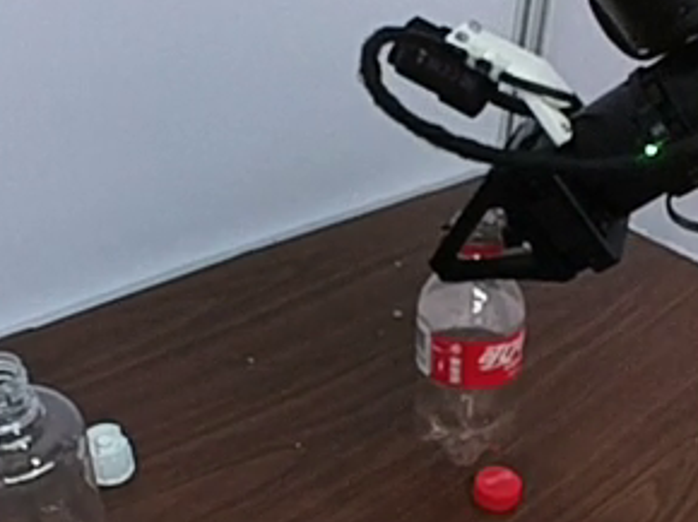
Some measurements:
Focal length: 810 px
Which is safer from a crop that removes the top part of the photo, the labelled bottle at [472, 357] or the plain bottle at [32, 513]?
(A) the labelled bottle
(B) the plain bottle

(B) the plain bottle

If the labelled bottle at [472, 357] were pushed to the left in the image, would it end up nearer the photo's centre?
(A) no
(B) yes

(B) yes

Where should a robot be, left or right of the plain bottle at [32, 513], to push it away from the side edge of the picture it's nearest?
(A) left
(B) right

(A) left

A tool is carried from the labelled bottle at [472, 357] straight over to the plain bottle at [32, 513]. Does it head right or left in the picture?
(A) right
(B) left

(B) left

